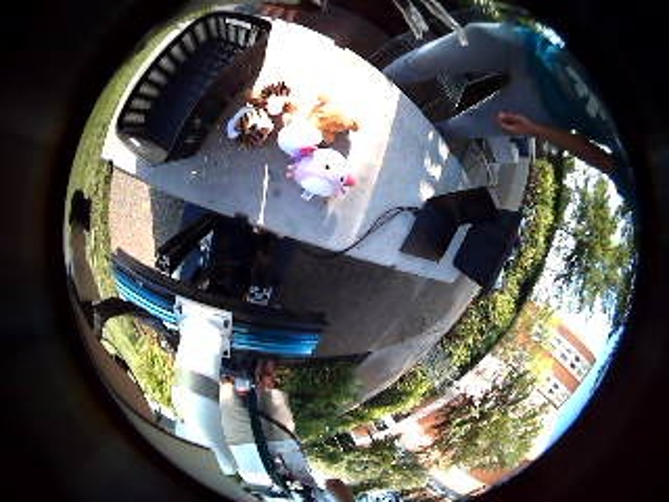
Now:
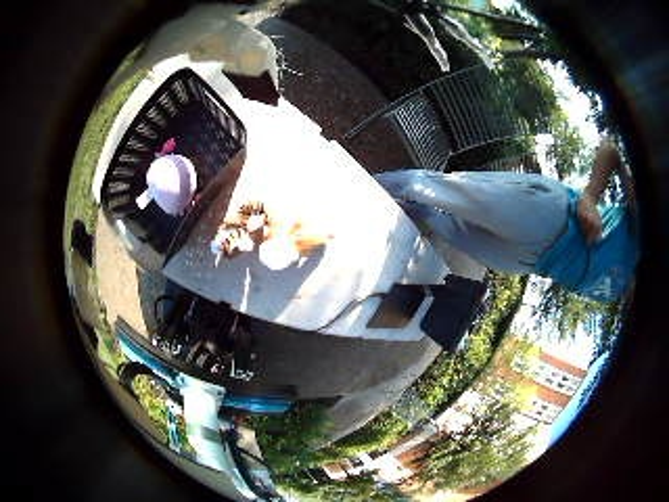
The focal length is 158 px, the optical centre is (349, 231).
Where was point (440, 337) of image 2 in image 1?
[474, 273]
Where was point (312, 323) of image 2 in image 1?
[340, 239]
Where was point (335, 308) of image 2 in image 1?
[365, 220]
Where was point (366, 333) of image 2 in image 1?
[400, 261]
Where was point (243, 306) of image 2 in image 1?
[261, 216]
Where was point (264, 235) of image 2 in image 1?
[284, 121]
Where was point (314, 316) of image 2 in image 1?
[342, 231]
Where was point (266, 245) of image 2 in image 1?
[287, 129]
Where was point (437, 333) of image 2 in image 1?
[472, 268]
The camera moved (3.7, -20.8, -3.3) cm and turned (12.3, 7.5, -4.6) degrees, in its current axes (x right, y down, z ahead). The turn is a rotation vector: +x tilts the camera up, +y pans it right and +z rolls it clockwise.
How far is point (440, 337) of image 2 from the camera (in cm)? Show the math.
Same point in image 1: (474, 273)
Lens distortion: too large to triangulate
Depth by eye ≈ 75.1 cm
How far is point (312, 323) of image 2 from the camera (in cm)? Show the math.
Same point in image 1: (340, 239)
Lens distortion: too large to triangulate
Depth by eye ≈ 52.3 cm
